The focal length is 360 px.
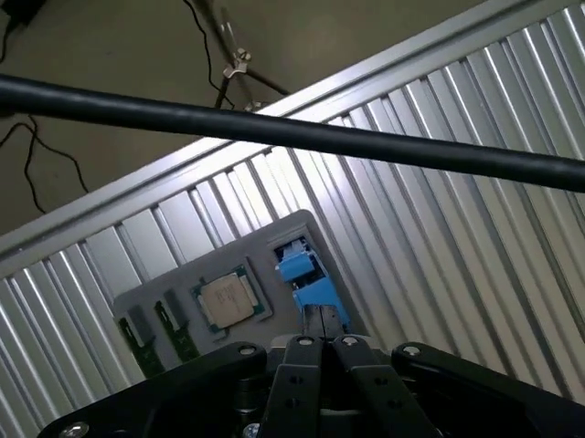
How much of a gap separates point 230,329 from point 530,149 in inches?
12.89

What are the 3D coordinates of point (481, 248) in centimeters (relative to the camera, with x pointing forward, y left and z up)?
(33.7, -17.8, -2.4)

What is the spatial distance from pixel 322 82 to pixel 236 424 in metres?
0.301

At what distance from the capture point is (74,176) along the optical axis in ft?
3.940

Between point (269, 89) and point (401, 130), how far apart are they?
779 millimetres

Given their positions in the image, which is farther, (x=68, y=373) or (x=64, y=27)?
(x=64, y=27)

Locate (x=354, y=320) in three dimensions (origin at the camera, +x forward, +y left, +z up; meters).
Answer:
(0.340, -0.059, -0.093)

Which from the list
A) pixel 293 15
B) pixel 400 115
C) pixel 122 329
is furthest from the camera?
pixel 293 15

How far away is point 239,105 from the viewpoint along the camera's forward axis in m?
1.034

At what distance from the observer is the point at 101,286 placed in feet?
1.126

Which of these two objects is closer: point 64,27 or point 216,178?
point 216,178

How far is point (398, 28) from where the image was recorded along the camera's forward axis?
1179 mm

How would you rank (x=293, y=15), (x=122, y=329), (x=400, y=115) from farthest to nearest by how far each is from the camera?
1. (x=293, y=15)
2. (x=400, y=115)
3. (x=122, y=329)

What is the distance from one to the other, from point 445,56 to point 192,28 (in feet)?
3.623

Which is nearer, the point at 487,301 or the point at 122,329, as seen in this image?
the point at 122,329

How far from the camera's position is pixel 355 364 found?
9.7 cm

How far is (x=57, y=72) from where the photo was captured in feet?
3.986

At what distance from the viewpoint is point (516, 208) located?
33.5cm

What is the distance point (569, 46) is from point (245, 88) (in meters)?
0.832

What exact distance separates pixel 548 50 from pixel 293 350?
38.3cm

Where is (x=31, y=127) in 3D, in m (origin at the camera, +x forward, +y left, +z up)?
(1.209, 0.886, 0.326)

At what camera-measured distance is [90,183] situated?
119.8 cm

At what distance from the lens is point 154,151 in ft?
3.916
